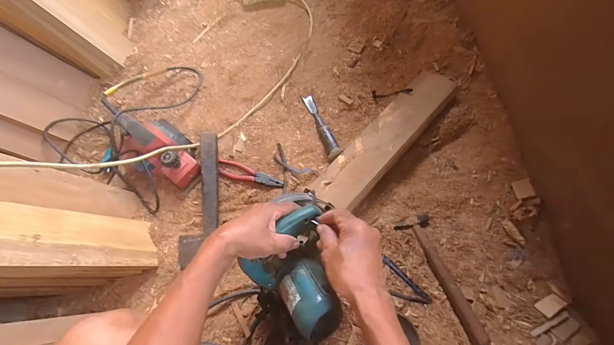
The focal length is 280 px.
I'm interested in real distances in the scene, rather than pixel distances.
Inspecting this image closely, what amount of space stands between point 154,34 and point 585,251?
4.490ft

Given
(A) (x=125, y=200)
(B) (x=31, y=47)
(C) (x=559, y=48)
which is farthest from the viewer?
(B) (x=31, y=47)

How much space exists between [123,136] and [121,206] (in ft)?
0.754

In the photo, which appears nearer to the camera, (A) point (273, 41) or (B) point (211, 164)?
(B) point (211, 164)

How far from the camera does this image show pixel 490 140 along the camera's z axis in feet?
2.411

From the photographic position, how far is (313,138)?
2.642ft

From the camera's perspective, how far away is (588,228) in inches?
22.06

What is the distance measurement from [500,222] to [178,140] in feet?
2.750

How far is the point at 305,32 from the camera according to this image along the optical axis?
1.002 meters

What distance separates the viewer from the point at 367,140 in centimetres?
74.2

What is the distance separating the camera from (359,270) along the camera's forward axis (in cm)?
34.3

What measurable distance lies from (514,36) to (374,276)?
2.342ft

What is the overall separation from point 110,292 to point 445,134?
91.8cm

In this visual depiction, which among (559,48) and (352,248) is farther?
(559,48)

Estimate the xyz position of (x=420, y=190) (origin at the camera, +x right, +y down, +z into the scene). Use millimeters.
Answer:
(299, 48, 744)

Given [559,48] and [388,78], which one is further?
[388,78]

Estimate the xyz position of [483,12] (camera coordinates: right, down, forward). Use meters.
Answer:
(0.495, -0.449, 0.791)

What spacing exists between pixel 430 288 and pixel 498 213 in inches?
9.62

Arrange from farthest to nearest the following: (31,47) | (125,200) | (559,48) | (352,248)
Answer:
(31,47) > (125,200) > (559,48) > (352,248)

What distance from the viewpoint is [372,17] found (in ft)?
3.299

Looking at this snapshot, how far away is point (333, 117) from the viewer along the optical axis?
0.831 meters

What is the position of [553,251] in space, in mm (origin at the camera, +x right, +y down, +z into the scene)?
(550, 176, 632)

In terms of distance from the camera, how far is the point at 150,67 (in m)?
0.949
